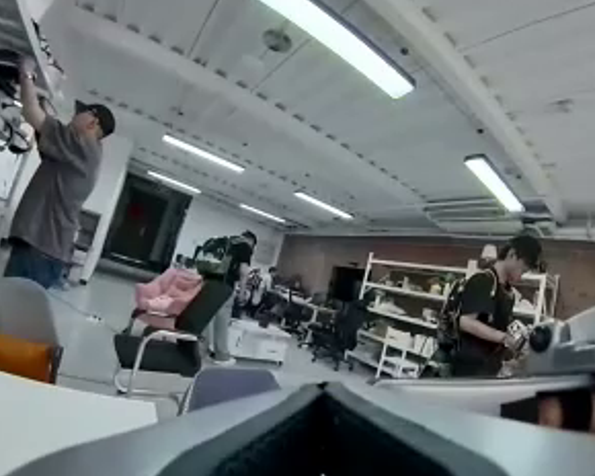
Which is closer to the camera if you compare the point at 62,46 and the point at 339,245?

the point at 62,46

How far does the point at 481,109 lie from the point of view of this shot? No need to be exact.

2.0 m

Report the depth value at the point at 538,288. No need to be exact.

3.1 m

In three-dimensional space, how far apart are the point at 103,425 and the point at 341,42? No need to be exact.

2.0 m

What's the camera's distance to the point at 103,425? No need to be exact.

0.5 m

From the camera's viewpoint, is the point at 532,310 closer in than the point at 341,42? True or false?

false

